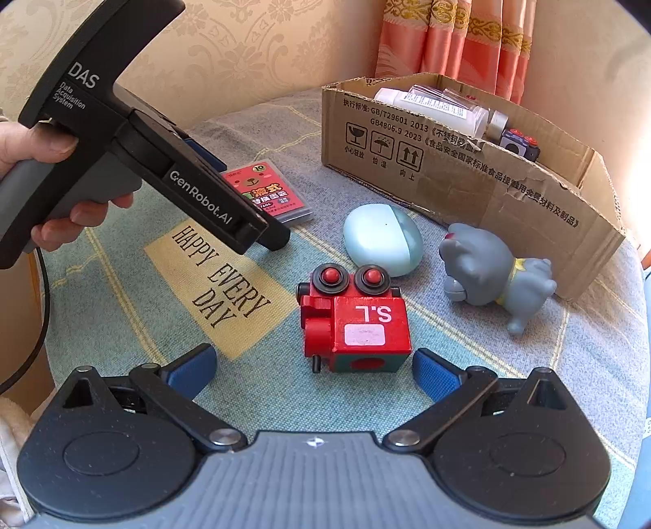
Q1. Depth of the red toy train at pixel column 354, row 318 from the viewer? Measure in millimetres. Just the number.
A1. 137

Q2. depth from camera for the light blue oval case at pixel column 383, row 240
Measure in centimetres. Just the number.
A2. 18.0

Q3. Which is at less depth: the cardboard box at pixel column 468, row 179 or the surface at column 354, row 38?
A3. cardboard box at pixel column 468, row 179

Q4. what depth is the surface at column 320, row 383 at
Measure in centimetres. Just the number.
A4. 14.6

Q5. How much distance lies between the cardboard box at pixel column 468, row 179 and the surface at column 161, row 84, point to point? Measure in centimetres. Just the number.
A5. 35.1

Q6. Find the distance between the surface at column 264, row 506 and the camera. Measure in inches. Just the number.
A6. 1.5

